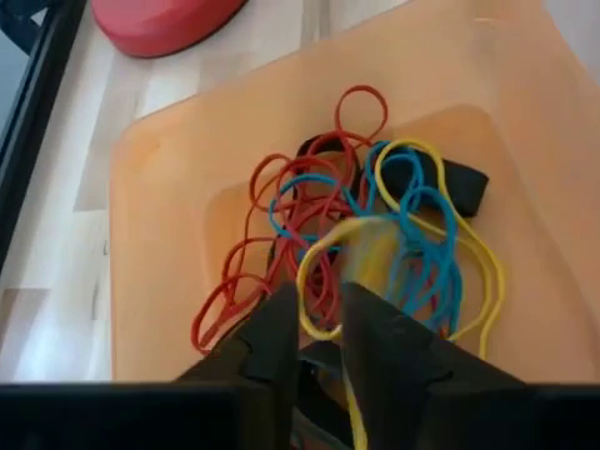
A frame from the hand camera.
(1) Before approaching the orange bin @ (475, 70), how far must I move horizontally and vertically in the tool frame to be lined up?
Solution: 9.3 cm right, 6.2 cm up
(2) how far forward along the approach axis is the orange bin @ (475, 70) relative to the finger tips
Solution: 13.6 cm
